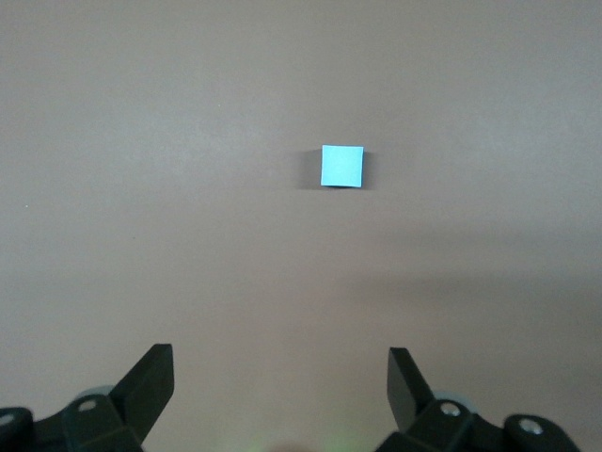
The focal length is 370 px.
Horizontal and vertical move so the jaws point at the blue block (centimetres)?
Right: 6.7 cm, then up: 13.2 cm.
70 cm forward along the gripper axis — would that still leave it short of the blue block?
No.
